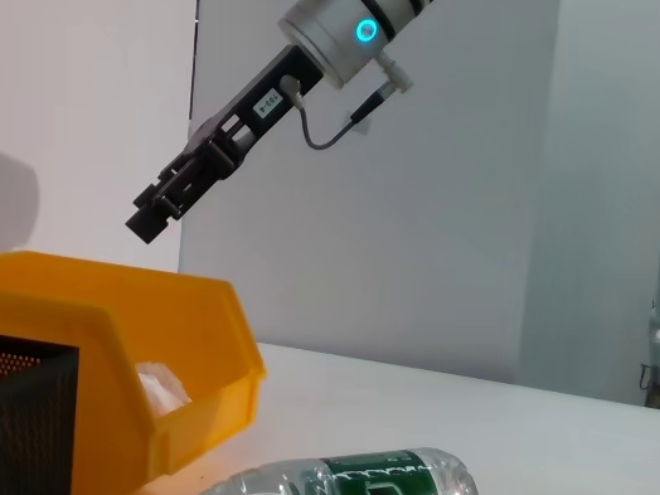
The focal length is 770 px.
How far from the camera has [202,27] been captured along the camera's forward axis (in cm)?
88.6

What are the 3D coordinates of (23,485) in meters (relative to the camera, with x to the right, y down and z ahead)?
(-0.135, 0.105, 0.341)

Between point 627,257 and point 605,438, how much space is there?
2123mm

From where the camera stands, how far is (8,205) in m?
0.619

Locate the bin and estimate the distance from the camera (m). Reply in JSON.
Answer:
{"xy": [204, 362], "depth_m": 0.536}

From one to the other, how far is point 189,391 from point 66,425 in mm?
177

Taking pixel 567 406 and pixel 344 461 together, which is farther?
pixel 567 406

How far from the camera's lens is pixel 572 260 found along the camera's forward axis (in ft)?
8.729

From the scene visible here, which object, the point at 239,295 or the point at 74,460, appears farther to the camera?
the point at 239,295

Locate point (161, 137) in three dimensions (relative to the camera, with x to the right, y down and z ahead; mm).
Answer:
(-183, -120, 839)

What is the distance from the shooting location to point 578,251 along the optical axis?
2654mm

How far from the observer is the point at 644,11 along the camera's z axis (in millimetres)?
2520

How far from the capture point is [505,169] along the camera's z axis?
83.1 cm

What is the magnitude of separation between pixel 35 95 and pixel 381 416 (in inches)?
15.48

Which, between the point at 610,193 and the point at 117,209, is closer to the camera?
the point at 117,209

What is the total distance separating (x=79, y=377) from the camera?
1.392 feet

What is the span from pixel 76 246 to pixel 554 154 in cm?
220.3

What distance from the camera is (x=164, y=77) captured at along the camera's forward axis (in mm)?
831
